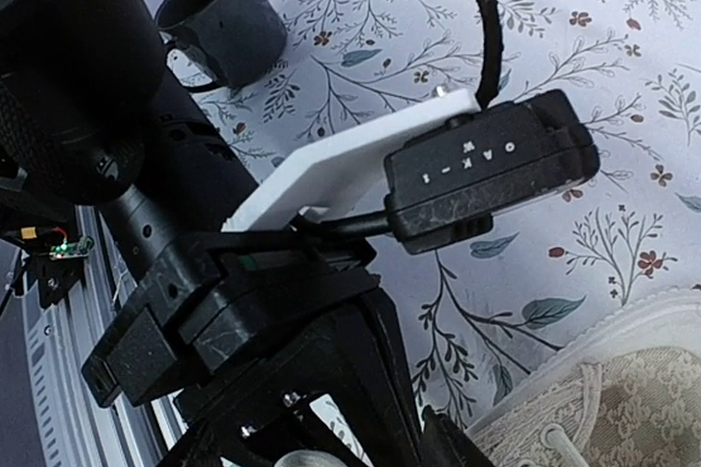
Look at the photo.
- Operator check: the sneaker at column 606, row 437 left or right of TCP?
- right
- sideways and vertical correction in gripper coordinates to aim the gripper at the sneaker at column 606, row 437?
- right 10.9 cm, then down 4.0 cm
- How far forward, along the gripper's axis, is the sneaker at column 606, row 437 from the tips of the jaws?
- around 1.3 cm
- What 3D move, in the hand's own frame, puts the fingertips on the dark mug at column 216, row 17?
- left 7.5 cm, then up 9.8 cm, then forward 27.0 cm
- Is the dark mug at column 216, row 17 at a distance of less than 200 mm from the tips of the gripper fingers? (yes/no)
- no
